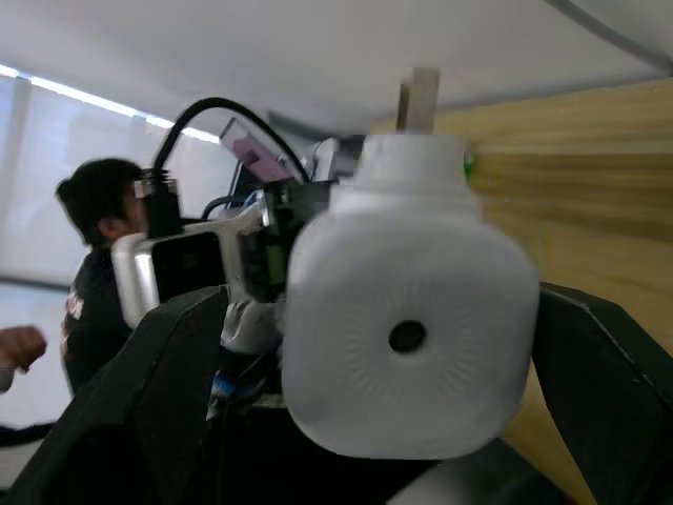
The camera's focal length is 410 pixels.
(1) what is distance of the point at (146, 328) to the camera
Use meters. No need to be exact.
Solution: The point at (146, 328) has a depth from the camera of 0.07 m.
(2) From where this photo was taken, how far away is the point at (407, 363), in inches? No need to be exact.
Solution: The point at (407, 363) appears at a camera distance of 3 in.
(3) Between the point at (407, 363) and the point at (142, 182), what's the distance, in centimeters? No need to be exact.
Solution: A straight line from the point at (407, 363) to the point at (142, 182) would be 16 cm long.
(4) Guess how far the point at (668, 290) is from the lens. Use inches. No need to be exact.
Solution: In this image, the depth of the point at (668, 290) is roughly 10 in.
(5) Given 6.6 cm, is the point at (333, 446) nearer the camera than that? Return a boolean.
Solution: false
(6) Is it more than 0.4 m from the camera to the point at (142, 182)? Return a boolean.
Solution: false
